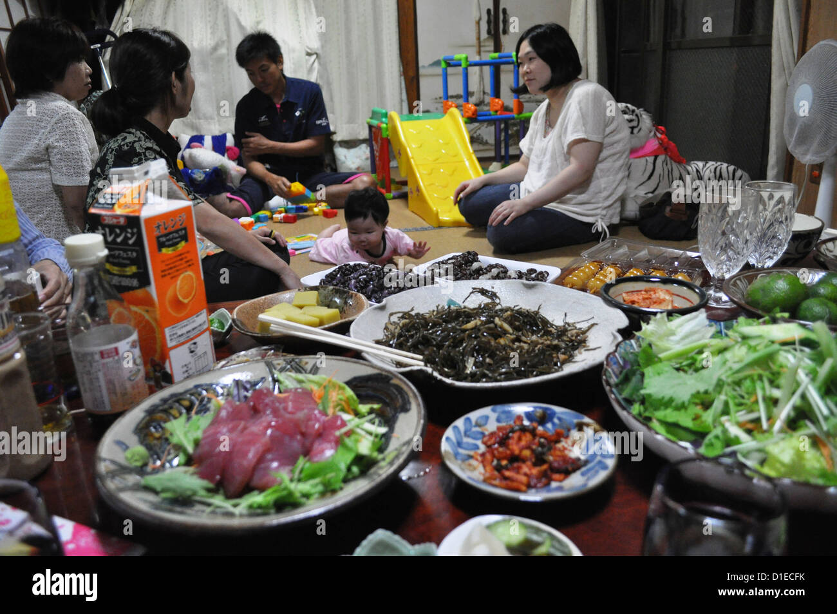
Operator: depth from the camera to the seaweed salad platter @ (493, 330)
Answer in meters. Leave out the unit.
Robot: 0.925
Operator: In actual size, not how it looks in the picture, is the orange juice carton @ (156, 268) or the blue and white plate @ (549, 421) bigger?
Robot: orange juice carton
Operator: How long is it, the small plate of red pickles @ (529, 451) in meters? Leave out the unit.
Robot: 0.148
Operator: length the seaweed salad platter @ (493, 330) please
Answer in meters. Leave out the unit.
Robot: 0.303
